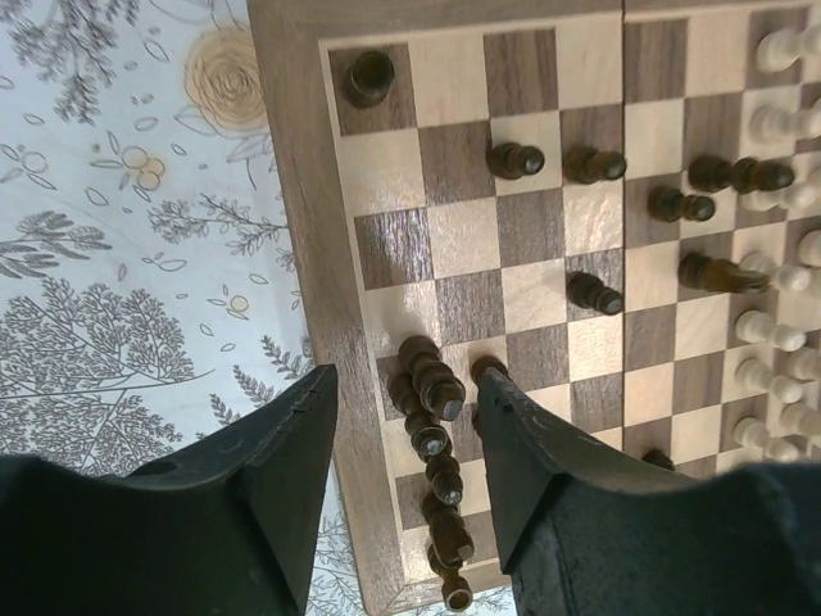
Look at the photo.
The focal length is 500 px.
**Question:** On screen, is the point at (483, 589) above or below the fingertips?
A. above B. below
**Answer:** B.

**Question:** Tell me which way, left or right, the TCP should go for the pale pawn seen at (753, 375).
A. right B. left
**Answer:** A.

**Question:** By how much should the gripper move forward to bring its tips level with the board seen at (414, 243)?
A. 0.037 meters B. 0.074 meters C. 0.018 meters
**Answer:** B.

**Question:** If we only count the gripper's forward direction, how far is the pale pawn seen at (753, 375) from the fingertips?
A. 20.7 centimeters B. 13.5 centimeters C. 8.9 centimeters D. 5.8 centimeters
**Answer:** D.

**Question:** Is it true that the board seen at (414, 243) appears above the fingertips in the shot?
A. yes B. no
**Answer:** A.

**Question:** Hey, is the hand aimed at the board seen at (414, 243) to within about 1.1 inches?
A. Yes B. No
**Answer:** A.

